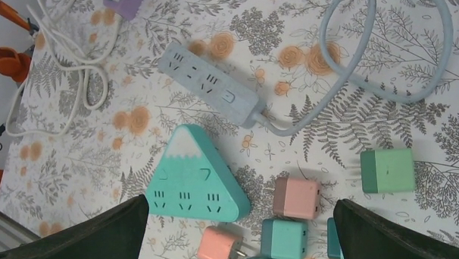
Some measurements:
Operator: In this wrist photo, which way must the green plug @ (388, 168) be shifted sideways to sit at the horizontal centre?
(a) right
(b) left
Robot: (b)
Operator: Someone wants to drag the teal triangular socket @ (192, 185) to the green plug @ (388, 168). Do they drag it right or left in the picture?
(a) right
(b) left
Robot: (a)
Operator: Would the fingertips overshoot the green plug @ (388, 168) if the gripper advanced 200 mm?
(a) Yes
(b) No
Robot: (a)
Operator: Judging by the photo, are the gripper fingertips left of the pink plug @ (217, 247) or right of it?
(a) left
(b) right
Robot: (b)
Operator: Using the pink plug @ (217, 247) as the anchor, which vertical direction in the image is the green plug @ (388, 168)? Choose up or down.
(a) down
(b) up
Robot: (b)
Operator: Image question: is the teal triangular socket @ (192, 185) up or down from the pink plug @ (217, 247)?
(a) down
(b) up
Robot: (b)
